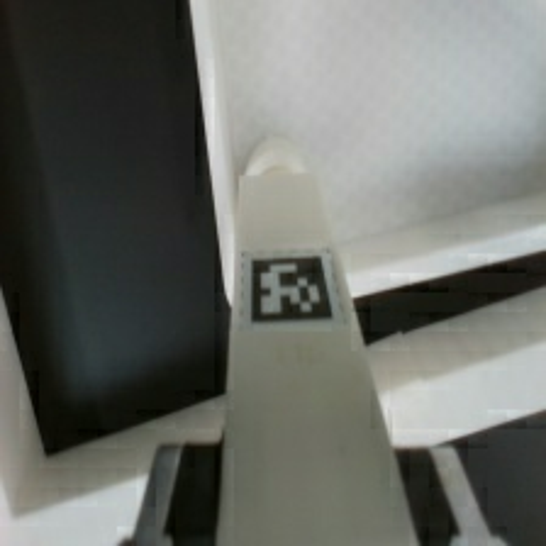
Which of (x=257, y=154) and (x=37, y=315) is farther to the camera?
(x=37, y=315)

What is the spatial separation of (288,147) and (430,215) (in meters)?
0.072

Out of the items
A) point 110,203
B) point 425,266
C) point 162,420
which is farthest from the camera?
point 162,420

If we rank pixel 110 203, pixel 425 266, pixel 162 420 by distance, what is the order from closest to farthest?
pixel 425 266, pixel 110 203, pixel 162 420

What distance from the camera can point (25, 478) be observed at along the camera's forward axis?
7.93 inches

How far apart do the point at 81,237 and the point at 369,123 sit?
0.146 metres

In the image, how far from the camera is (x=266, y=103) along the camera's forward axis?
7.06 inches

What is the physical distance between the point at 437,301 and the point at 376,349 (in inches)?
1.37

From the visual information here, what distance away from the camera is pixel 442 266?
0.171 metres

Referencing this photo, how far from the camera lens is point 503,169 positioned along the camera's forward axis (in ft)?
0.608

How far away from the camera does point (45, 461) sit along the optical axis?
0.215 meters

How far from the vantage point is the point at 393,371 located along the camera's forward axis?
0.611 feet

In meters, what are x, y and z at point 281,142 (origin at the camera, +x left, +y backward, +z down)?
(-0.002, -0.180, -0.033)

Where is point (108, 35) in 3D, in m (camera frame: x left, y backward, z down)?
(0.077, -0.177, -0.060)

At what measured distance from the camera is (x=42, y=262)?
19.7 cm

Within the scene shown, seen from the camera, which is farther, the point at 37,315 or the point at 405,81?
the point at 37,315

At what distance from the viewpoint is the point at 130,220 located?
0.193 meters

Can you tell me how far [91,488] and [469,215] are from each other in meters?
0.200

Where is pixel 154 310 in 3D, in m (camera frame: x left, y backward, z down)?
(0.064, -0.202, 0.012)

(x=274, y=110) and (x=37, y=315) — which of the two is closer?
(x=274, y=110)

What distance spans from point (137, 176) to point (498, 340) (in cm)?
17.8

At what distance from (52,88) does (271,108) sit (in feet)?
0.338

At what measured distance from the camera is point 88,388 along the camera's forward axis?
211 mm
